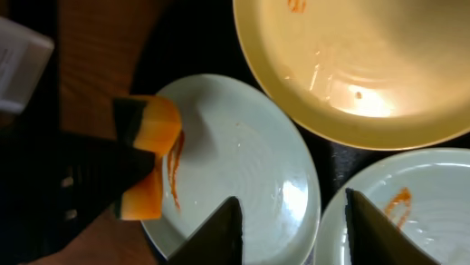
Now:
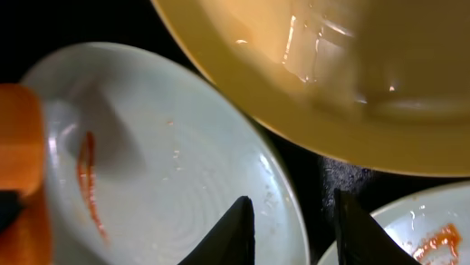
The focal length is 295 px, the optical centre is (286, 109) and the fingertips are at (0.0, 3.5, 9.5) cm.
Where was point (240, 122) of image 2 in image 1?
[286, 123]
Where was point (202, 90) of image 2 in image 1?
[263, 103]
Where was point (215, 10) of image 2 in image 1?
[274, 58]
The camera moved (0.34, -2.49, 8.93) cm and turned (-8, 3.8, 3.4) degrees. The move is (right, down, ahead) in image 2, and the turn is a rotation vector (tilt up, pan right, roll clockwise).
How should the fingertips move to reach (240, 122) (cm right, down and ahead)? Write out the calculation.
Match in image 1: (286, 123)
Lens distortion: small
Corrected for the turn = (286, 123) rotated by (8, -3.8, -3.4) degrees = (266, 82)
Parallax in y = 82 - 122 = -40 px
Pixels from centre = 82 - 109 = -27 px
Depth = (focal length * move down - pixels from centre * move ahead) / parallax = (295 * (-2.49) - (-27) * 8.93) / (-40) = (-734.55 - (-241.11)) / (-40) = -493.44 / (-40) = 12.3 cm
Right of the camera = (x - centre x) * depth / focal length = (240 - 286) * 12.3 / 295 = -1.9 cm
Down from the camera = (y - centre y) * depth / focal length = (122 - 109) * 12.3 / 295 = 0.5 cm
From the fingertips = (right, down, depth) - fingertips = (-1.9, 0.5, 12.3) - (0.0, 3.5, 9.5) = (-1.9, -3.0, 2.8) cm
Between the fingers? no
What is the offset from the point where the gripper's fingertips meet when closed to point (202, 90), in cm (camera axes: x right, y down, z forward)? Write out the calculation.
Match in image 1: (263, 103)
Lens distortion: small
Corrected for the turn = (263, 103) rotated by (8, -3.8, -3.4) degrees = (241, 63)
Parallax in x = 241 - 202 = 39 px
Pixels from centre = 241 - 286 = -45 px
Depth = (focal length * move right - pixels from centre * move ahead) / parallax = (295 * 0.34 - (-45) * 8.93) / 39 = (100.3 - (-401.85)) / 39 = 502.15 / 39 = 12.9 cm
Right of the camera = (x - centre x) * depth / focal length = (202 - 286) * 12.9 / 295 = -3.7 cm
Down from the camera = (y - centre y) * depth / focal length = (90 - 109) * 12.9 / 295 = -0.8 cm
From the fingertips = (right, down, depth) - fingertips = (-3.7, -0.8, 12.9) - (0.0, 3.5, 9.5) = (-3.7, -4.3, 3.4) cm
Between the fingers? no
